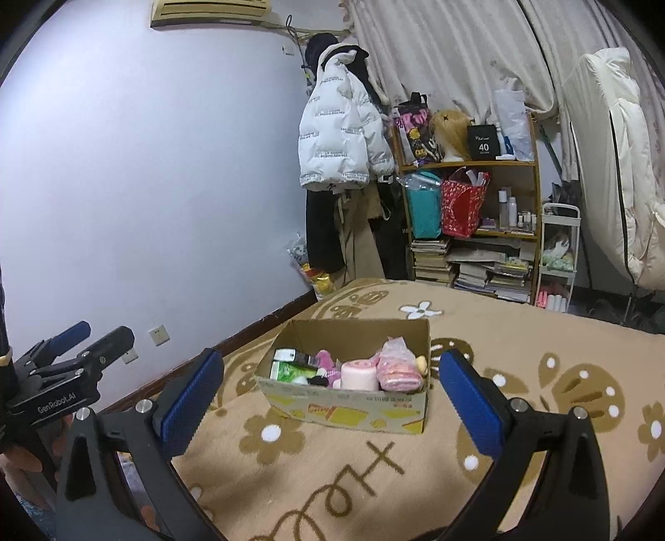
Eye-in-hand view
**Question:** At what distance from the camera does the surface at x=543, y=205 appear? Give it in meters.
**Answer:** 0.775 m.

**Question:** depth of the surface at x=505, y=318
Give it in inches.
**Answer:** 18.8 in.

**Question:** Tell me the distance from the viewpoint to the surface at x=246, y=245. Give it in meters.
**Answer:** 1.306 m.

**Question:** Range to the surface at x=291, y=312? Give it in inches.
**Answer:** 61.4 in.

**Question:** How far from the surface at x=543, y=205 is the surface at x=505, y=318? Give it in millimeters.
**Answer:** 702 mm.

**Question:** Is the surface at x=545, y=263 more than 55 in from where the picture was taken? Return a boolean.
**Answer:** False

